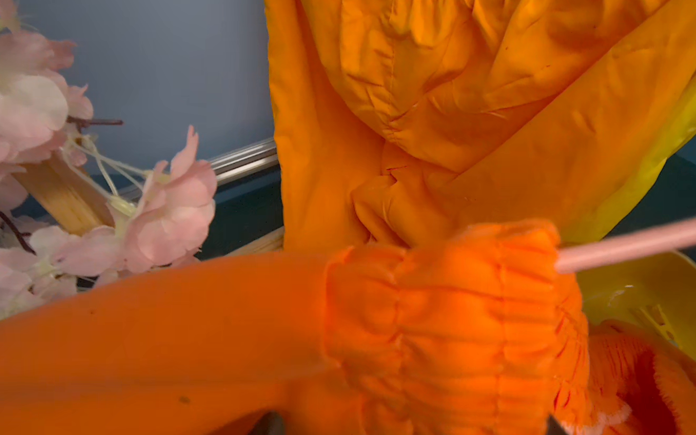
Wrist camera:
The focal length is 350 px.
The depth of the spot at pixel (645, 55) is 15.8 cm.
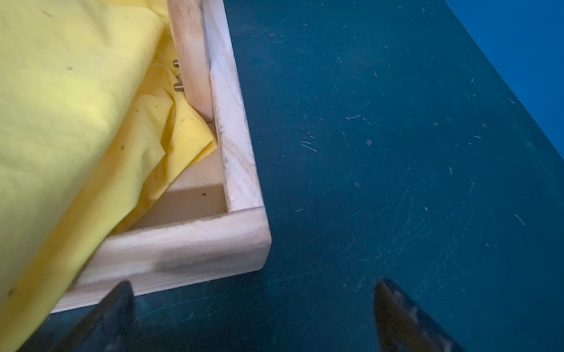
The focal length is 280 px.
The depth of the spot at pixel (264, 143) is 20.1 cm.
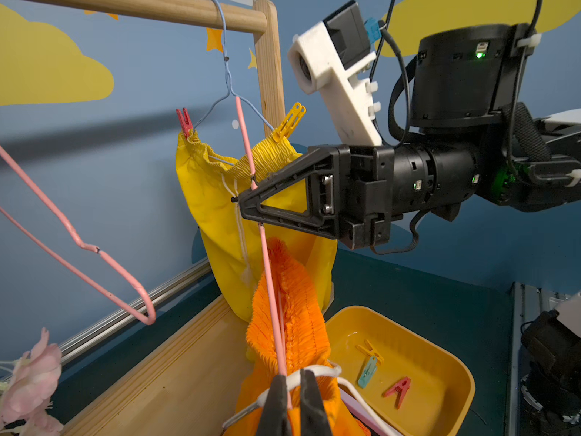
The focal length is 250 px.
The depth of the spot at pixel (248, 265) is 48.7 cm.
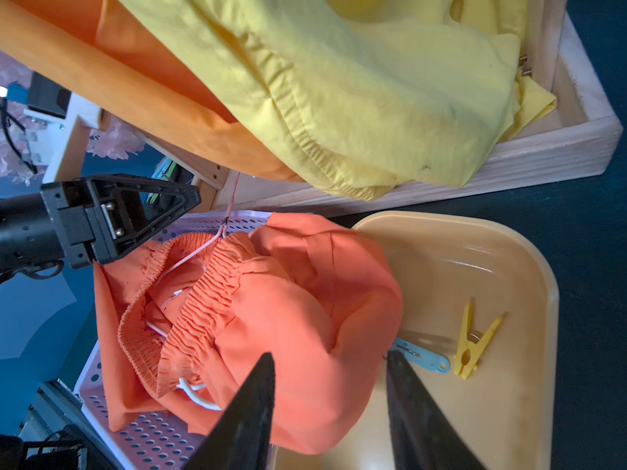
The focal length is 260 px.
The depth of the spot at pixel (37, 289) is 63.9 cm.
